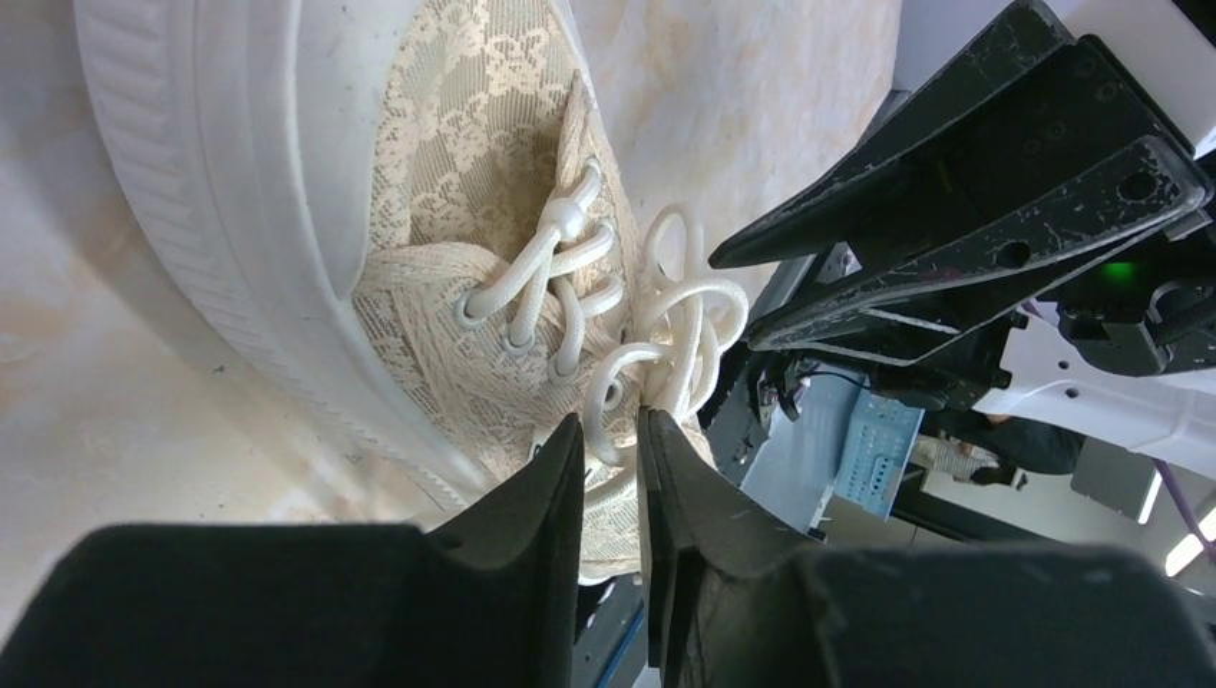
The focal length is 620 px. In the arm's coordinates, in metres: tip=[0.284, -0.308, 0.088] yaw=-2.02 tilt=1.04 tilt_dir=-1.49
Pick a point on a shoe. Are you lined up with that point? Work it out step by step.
Shoe: at (364, 165)
Where the gripper would land if lowered vertically: (566, 406)
Error right in the image: about -0.044 m
Error up in the image: about 0.064 m
Image right, in the arm's axes = (cos(yaw), sin(yaw)) = (cos(-2.02), sin(-2.02)) = (-0.434, -0.901)
Image up, in the arm's axes = (-sin(yaw), cos(yaw)) = (0.901, -0.434)
Move = error right * image right + error up * image up = -0.044 * (-0.434, -0.901) + 0.064 * (0.901, -0.434) = (0.077, 0.012) m
Target = tip + move = (0.284, -0.308) + (0.077, 0.012) = (0.361, -0.296) m
Length of the move = sqrt(0.077^2 + 0.012^2) = 0.078 m
Lined up (within 0.02 m)? 0.078 >= 0.02, so no
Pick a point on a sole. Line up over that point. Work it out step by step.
Sole: at (234, 82)
Where the gripper would land if lowered vertically: (566, 406)
Error right in the image: about -0.058 m
Error up in the image: about 0.076 m
Image right, in the arm's axes = (cos(yaw), sin(yaw)) = (cos(-2.02), sin(-2.02)) = (-0.434, -0.901)
Image up, in the arm's axes = (-sin(yaw), cos(yaw)) = (0.901, -0.434)
Move = error right * image right + error up * image up = -0.058 * (-0.434, -0.901) + 0.076 * (0.901, -0.434) = (0.094, 0.019) m
Target = tip + move = (0.284, -0.308) + (0.094, 0.019) = (0.378, -0.289) m
Length of the move = sqrt(0.094^2 + 0.019^2) = 0.096 m
Lined up before the move (within 0.02 m)? 0.096 >= 0.02, so no
